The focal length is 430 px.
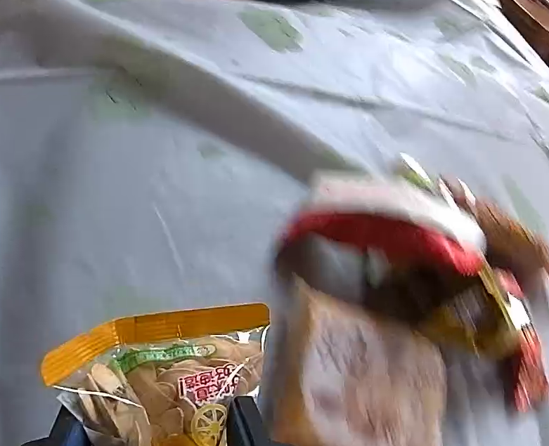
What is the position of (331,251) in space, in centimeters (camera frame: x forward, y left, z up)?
(20.5, -2.7, -1.3)

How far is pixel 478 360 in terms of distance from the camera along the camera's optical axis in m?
0.205

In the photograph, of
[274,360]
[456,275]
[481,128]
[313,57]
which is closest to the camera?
[274,360]

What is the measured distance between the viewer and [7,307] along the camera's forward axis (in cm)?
13.8

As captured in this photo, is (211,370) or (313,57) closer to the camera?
(211,370)

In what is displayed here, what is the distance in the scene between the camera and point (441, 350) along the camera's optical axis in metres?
0.199

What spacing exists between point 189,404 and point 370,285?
11.8cm

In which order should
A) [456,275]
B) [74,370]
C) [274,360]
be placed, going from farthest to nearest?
[456,275] → [274,360] → [74,370]

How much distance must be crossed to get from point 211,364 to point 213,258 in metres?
0.068

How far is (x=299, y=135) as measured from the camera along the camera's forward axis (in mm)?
233

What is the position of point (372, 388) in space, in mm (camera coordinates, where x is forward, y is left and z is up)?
(149, -39, -58)

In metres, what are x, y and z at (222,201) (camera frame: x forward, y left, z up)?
(0.199, 0.024, 0.010)

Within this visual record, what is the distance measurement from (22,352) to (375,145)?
0.746ft

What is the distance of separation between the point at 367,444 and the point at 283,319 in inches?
2.44

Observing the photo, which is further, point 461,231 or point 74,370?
point 461,231

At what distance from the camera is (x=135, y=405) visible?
0.322ft

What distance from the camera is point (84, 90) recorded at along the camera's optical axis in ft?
0.691

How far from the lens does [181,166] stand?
202 mm

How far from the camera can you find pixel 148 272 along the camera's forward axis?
0.544 ft

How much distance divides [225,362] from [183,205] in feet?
0.291

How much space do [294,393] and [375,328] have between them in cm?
4.5

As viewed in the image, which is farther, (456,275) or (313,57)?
(313,57)

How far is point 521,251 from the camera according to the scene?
24.0 cm
